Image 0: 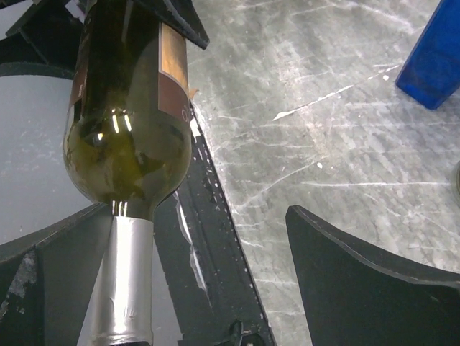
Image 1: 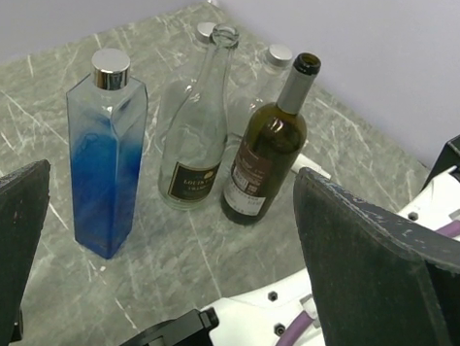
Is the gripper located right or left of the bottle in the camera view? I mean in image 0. Right.
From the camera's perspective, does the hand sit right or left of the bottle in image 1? Right.
